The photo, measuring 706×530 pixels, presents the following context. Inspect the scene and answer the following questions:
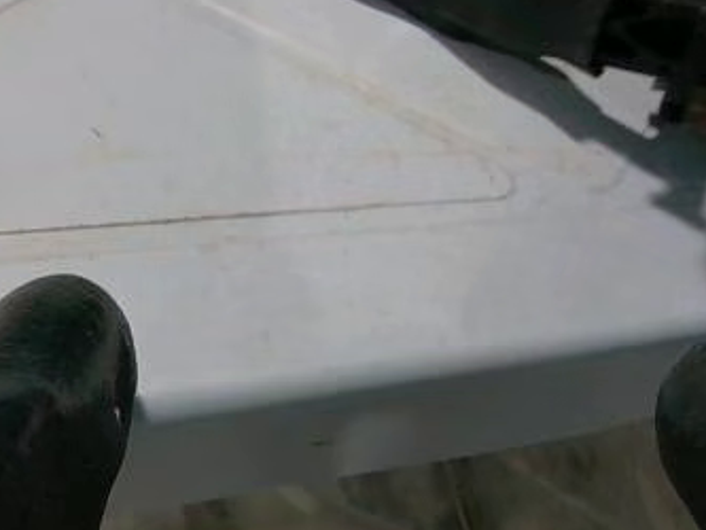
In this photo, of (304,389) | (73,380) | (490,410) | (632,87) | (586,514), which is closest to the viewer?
(73,380)

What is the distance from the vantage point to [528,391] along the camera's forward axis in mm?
143

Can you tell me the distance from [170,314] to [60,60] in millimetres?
55

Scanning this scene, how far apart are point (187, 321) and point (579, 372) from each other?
66 millimetres

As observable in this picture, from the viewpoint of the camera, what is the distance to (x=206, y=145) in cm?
14.6

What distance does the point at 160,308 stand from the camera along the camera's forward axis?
12.3 centimetres

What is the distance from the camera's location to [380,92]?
0.166 meters

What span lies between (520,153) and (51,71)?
0.283 ft

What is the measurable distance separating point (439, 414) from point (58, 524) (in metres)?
0.077

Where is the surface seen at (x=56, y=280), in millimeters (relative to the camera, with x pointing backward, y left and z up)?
(-101, 35, -2)

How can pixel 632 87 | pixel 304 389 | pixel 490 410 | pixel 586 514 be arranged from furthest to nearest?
pixel 586 514 → pixel 632 87 → pixel 490 410 → pixel 304 389

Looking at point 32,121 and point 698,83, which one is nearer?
point 32,121

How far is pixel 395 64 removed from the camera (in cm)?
17.2

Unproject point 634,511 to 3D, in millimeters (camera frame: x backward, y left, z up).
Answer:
(-960, -321, -283)

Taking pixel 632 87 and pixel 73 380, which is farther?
pixel 632 87

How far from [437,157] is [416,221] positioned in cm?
1.7

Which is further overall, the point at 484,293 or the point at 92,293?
the point at 484,293

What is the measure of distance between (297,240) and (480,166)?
4.2 centimetres

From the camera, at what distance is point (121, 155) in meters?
0.139

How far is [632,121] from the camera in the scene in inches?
7.07

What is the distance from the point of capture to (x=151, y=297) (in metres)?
0.124

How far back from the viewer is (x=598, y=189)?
165 millimetres

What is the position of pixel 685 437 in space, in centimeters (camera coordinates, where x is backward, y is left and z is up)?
(-9.6, -3.8, -2.0)
